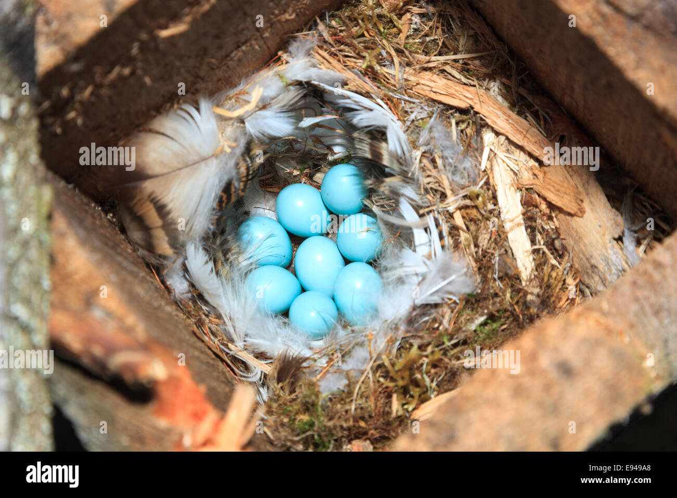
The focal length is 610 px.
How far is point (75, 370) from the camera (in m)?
0.119
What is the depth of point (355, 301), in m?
0.166
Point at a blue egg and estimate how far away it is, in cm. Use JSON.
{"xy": [358, 292], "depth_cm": 16.6}
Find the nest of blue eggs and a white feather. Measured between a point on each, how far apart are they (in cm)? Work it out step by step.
Nest of blue eggs: pixel (317, 253), depth ≈ 17.7 cm
White feather: pixel (371, 117), depth ≈ 16.3 cm
Offset across the image ≈ 3.9 cm
Depth offset = 17.7 - 16.3 = 1.4 cm
Distance = sqrt(offset across the image^2 + depth offset^2) = sqrt(3.9^2 + 1.4^2) = 4.1 cm
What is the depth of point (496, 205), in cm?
16.4
